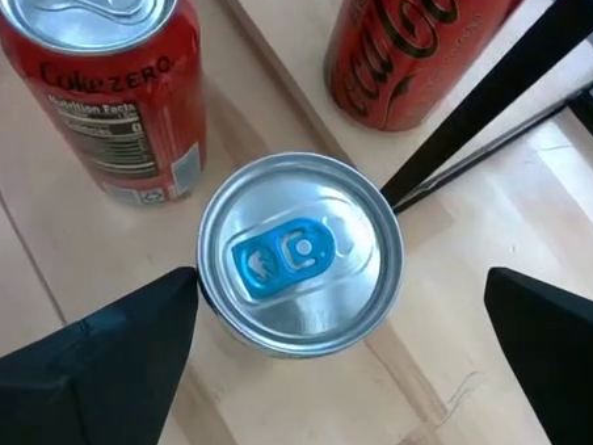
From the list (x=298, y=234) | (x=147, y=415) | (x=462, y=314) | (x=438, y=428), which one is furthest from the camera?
(x=462, y=314)

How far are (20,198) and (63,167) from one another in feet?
0.088

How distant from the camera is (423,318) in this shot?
24.0 cm

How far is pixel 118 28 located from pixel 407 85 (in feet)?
0.369

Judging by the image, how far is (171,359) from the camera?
9.1cm

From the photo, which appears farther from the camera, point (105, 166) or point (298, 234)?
point (105, 166)

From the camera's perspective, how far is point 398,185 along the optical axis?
0.181 metres

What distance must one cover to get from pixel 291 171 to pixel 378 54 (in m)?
0.087

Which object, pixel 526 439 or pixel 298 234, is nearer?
pixel 298 234

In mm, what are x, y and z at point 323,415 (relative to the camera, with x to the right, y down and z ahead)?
(14, 98, 218)

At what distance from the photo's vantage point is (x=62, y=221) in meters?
0.230

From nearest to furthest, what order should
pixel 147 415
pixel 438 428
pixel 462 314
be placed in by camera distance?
pixel 147 415 < pixel 438 428 < pixel 462 314

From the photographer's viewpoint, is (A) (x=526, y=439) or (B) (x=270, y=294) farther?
(A) (x=526, y=439)

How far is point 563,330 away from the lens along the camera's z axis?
78 mm

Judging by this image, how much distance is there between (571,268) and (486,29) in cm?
18.6

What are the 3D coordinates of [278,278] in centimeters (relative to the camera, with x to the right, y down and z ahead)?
(-0.4, 1.3, 10.1)

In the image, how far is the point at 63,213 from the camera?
23.2 centimetres

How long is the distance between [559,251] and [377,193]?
21.5 centimetres

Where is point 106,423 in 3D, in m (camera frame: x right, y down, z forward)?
(-0.030, 0.032, 0.070)

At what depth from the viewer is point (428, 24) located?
148 mm

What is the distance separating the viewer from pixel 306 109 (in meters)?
0.230

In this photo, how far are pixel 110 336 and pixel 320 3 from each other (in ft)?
0.763

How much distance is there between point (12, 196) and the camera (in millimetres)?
231
